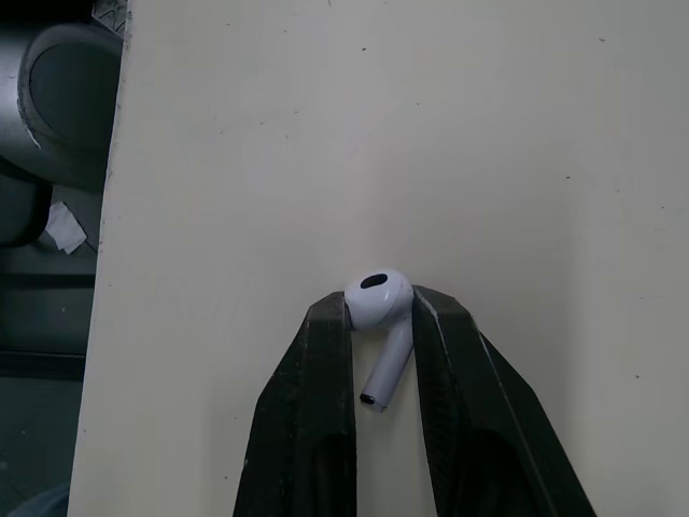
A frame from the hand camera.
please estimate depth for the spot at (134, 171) 11.3 cm
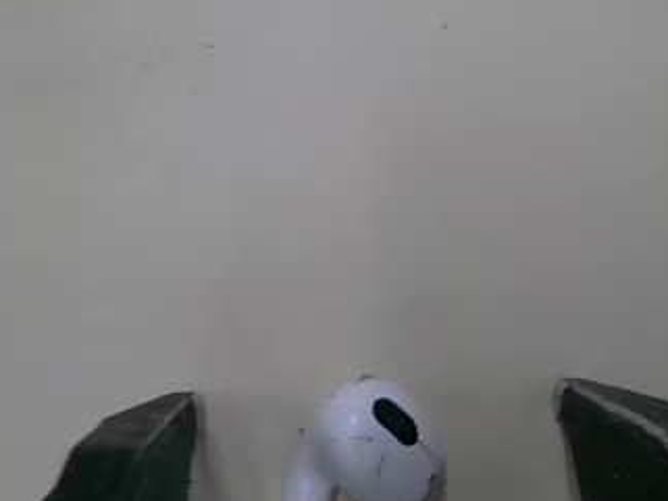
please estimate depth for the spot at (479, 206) 10.8 cm
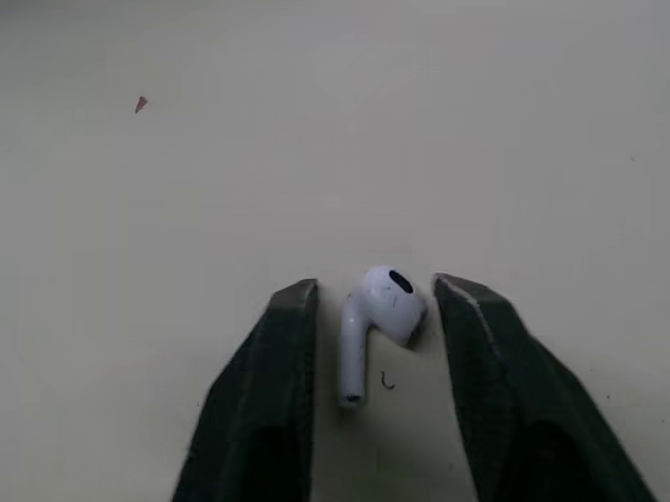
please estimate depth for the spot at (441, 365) 9.6 cm
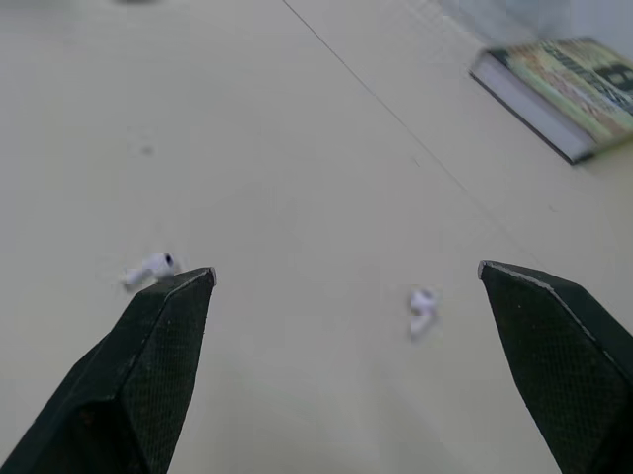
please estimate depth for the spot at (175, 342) 7.6 cm
